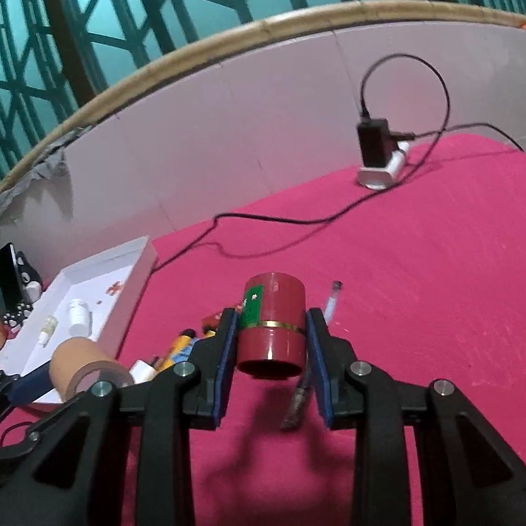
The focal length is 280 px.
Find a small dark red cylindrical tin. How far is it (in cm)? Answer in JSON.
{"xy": [270, 350], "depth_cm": 10.0}
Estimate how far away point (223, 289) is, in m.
0.324
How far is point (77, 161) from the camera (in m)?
0.416
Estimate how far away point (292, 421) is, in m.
0.166
